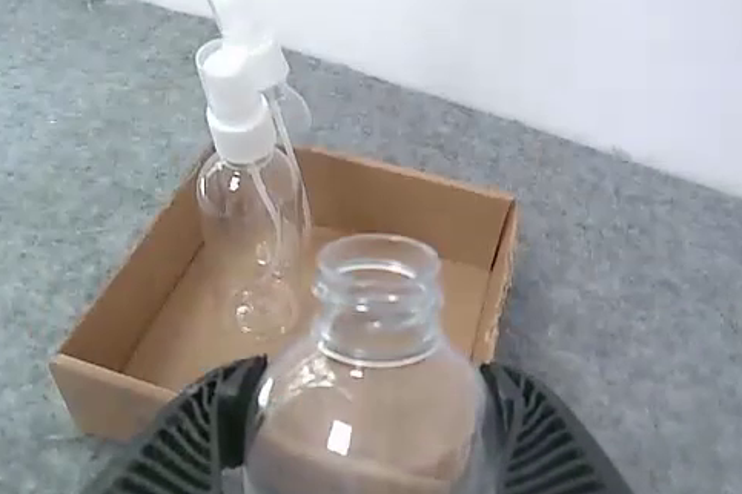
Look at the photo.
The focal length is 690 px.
Should a centred tool travel towards or away from the left side of the frame to grab the cardboard box seen at (152, 335)?
towards

If I pad the canvas so the cardboard box seen at (152, 335) ends up centred, which side needs the extra padding, left or right?
left

